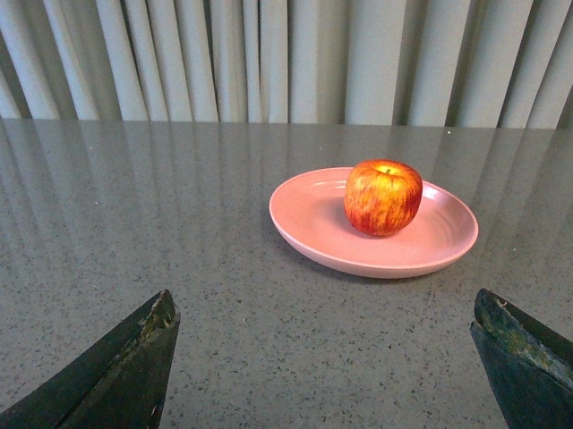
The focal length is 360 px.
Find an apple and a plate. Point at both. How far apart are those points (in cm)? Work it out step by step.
Apple: pixel (382, 192), depth: about 30.0 cm
Plate: pixel (307, 205), depth: about 38.5 cm
Difference in the image plane: about 5.9 cm
Depth difference = 38.5 - 30.0 = 8.5 cm
Straight-line distance = sqrt(difference in the image plane^2 + depth difference^2) = sqrt(5.9^2 + 8.5^2) = 10.3 cm
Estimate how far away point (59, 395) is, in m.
0.063
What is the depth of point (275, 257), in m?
0.316
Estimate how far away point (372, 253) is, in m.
0.318
